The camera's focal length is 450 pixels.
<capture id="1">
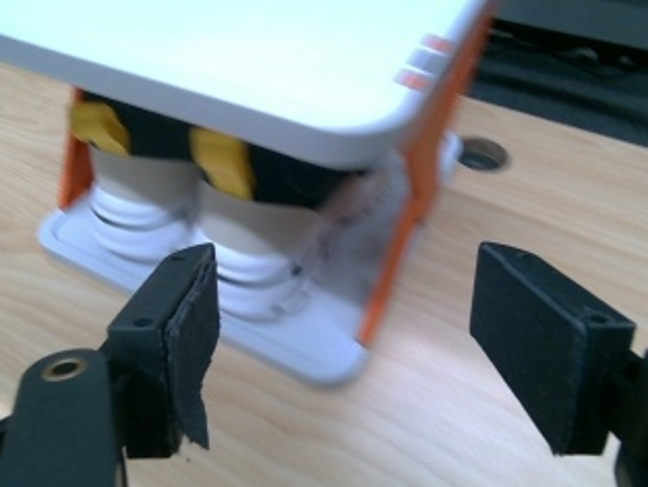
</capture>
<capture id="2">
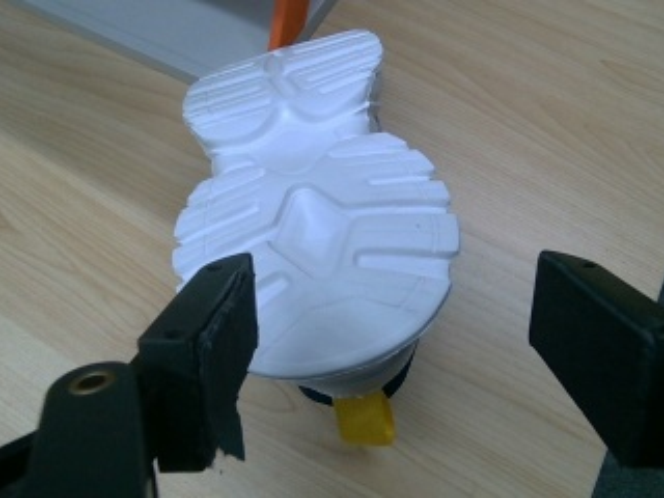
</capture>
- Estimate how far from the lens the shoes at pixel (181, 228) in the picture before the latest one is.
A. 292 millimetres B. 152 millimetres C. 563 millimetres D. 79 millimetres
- A
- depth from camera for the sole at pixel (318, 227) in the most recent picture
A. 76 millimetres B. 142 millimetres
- B
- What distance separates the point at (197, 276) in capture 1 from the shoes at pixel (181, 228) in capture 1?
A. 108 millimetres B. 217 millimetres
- B
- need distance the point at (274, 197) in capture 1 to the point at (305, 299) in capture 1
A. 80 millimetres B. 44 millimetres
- A
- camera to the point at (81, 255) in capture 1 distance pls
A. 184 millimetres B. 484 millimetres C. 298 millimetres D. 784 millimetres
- C
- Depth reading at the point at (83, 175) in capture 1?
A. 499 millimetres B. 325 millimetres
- B
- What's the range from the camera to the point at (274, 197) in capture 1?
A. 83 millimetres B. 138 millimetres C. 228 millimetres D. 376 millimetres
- C
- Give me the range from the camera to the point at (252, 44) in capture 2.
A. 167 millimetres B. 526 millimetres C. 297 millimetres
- C
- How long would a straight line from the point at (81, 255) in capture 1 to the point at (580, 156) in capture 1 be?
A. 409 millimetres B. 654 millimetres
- A
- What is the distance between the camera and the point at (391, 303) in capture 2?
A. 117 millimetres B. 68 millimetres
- A
